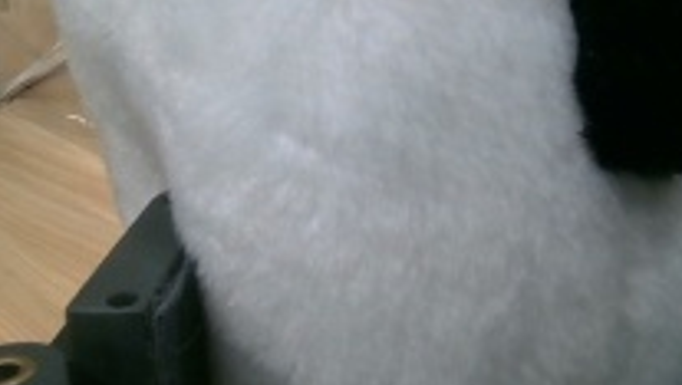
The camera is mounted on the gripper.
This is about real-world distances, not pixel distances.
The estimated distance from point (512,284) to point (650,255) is 0.6 inches.
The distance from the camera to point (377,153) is 2.6 inches.
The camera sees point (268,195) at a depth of 2.8 inches.
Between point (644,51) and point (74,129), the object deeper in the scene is point (74,129).
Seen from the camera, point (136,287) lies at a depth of 2.8 inches.
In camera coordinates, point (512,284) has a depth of 2.6 inches.
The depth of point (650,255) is 2.7 inches.
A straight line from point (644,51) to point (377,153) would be 1.0 inches long.
